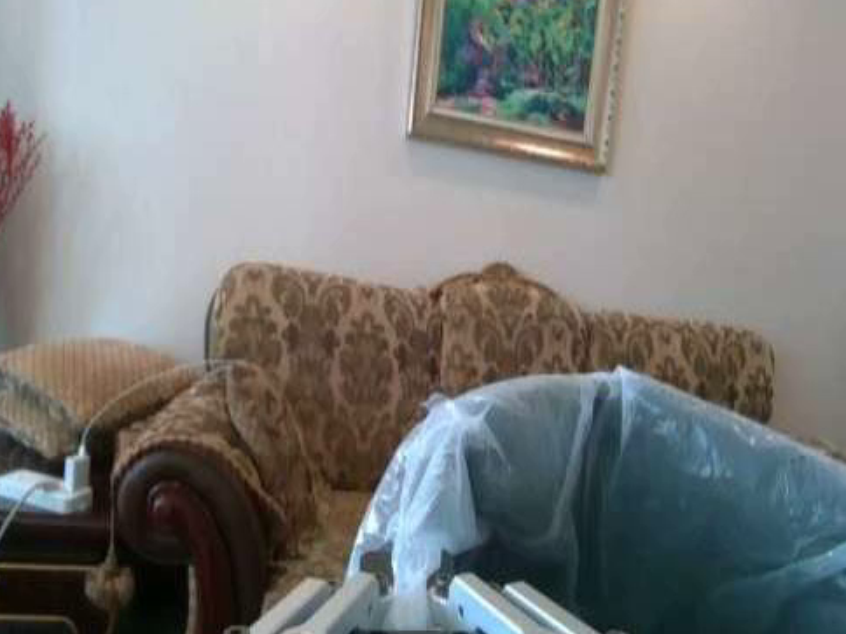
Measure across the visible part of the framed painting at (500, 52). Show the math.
Actual span ≈ 76.9 cm
Edges: (417, 45), (617, 63)
Span in the image = √((617 - 417)² + (63 - 45)²) = 201 px
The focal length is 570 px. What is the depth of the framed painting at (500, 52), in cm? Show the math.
Distance from the camera = focal length × actual span / span in the image = 570 × 76.9 / 201 = 218.1 cm
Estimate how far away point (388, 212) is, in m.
2.071
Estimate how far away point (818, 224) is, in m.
2.350
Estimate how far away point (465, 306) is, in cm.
189.3
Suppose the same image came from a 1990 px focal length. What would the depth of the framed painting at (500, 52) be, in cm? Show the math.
Distance from the camera = focal length × actual span / span in the image = 1990 × 76.9 / 201 = 761.3 cm
